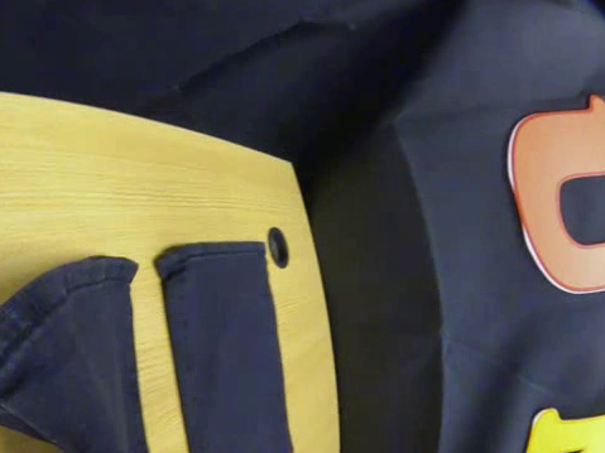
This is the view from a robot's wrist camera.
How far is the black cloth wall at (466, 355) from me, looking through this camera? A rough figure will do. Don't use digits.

Fifty-five centimetres

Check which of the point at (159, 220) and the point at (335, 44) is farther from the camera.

The point at (335, 44)

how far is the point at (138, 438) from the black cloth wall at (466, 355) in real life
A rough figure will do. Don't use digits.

Forty-nine centimetres

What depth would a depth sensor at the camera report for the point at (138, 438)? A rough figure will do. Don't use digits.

Twenty-two centimetres

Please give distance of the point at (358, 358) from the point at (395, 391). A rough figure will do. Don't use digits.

Nine centimetres

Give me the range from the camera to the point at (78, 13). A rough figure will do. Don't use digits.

Forty-nine centimetres

